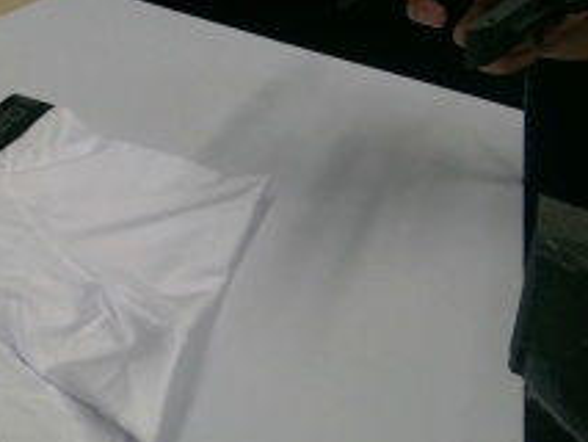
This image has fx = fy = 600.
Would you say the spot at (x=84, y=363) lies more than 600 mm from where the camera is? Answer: no
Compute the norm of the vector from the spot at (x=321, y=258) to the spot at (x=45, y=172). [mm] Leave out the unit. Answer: 182
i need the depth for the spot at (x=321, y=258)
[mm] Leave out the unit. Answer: 367
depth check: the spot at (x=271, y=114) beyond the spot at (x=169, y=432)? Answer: yes
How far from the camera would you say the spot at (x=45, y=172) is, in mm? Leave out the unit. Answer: 364
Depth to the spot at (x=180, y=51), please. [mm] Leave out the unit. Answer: 567
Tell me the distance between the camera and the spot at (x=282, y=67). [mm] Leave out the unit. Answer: 582
